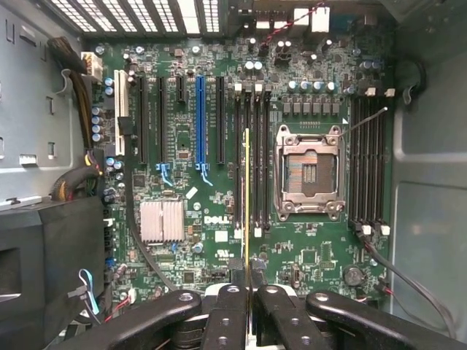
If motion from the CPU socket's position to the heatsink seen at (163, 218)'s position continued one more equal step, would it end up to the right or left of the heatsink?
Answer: left
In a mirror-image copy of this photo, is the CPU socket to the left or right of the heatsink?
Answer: left
